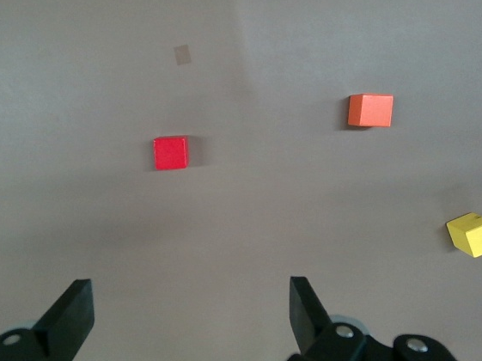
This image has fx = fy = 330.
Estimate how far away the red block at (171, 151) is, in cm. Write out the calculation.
Actual size ≈ 5.2 cm
Edges: (155, 153), (188, 151)
Size in pixels = √((188 - 155)² + (153 - 151)²) = 33 px
Depth = focal length × actual size / size in pixels = 330 × 5.2 / 33 = 52.0 cm
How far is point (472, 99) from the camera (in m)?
0.549
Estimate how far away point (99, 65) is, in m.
0.539
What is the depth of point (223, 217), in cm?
57.9
